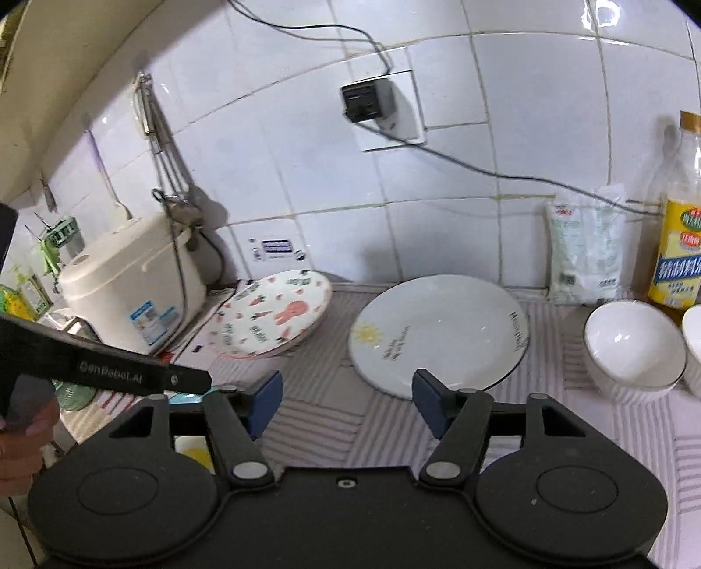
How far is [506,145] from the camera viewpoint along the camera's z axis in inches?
12.22

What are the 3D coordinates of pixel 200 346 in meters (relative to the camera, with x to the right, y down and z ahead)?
(-0.237, 0.070, 0.489)

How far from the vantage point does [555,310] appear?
1.147ft

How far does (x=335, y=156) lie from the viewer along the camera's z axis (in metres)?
0.405

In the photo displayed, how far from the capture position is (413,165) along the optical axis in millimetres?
375

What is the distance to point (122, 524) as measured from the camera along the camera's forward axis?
34mm

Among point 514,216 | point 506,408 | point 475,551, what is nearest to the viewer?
point 475,551

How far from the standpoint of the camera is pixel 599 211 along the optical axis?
0.276 meters

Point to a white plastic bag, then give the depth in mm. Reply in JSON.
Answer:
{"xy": [585, 247], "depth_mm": 293}

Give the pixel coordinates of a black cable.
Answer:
[512, 177]

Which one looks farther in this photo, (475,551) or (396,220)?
(396,220)

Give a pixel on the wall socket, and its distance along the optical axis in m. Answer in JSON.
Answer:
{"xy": [368, 103], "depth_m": 0.276}

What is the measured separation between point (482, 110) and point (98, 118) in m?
0.790

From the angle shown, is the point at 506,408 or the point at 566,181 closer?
the point at 506,408

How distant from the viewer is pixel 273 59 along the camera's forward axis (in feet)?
1.102

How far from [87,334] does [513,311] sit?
654 mm

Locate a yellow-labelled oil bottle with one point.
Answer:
(679, 245)

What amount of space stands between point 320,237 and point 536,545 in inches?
19.49

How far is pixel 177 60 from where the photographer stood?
36.8 centimetres

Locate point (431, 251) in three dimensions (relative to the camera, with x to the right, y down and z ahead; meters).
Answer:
(0.120, -0.073, 0.442)

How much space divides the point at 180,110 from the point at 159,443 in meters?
0.573
